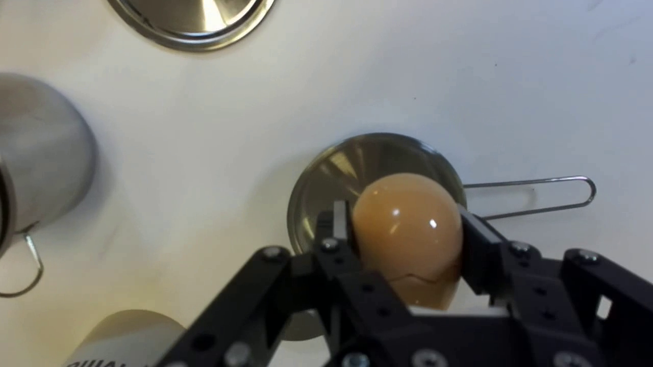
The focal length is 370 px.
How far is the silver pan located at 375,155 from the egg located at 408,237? 3.1 inches
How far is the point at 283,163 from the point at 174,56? 3.3 inches
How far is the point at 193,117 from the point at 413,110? 5.0 inches
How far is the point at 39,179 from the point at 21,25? 3.6 inches
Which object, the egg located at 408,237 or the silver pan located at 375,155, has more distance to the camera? the silver pan
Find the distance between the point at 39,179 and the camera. 7.1 inches
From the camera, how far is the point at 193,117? 8.5 inches
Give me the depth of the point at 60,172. 7.7 inches
